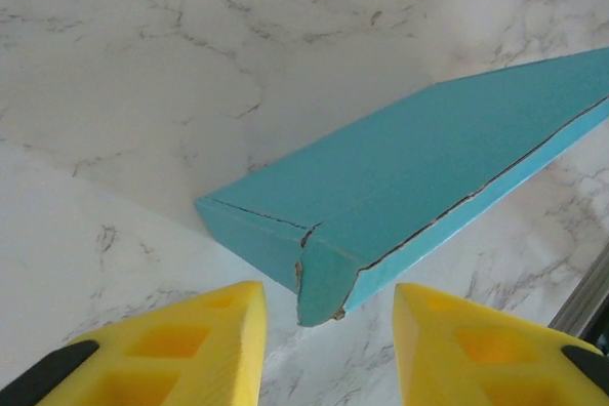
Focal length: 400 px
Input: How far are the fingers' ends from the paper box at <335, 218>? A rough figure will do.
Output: 3 centimetres
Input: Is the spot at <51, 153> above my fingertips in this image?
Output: yes
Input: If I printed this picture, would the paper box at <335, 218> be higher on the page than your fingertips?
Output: yes
